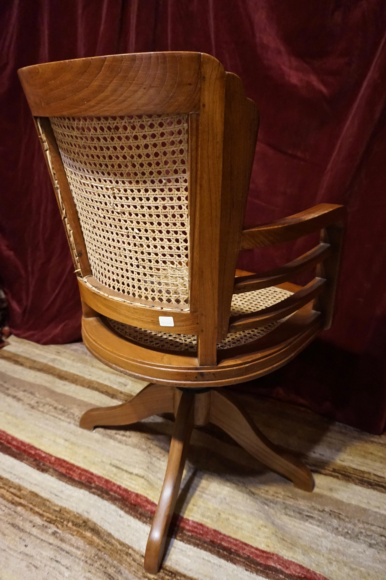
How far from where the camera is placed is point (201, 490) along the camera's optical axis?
3.02 ft

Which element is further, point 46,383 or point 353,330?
point 46,383

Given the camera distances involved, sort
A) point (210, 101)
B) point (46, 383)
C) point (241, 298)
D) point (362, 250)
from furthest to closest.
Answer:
1. point (46, 383)
2. point (362, 250)
3. point (241, 298)
4. point (210, 101)

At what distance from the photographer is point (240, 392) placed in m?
1.27

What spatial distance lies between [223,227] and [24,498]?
86cm

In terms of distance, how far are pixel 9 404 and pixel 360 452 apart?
1.09 m

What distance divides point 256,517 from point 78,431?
0.55 meters

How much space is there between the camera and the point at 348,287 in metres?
1.02

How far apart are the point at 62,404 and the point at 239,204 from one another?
98 centimetres

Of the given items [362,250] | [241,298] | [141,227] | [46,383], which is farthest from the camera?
[46,383]

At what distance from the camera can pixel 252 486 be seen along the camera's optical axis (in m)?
0.94

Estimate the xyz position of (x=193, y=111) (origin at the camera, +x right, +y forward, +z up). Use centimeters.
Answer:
(0, 42, 20)

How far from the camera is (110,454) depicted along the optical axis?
1.01 metres

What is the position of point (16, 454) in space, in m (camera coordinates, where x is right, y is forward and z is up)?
(-0.49, 1.01, -0.46)

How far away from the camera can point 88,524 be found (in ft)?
2.75

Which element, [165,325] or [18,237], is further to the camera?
[18,237]

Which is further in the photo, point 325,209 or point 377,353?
point 377,353

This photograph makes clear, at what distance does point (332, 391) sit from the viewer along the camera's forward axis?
1134 mm

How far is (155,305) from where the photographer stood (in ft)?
1.89

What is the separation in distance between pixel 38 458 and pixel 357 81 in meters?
1.26

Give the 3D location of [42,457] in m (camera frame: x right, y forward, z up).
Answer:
(-0.41, 1.00, -0.46)

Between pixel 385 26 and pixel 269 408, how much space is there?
3.46 ft

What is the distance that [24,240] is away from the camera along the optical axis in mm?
1383
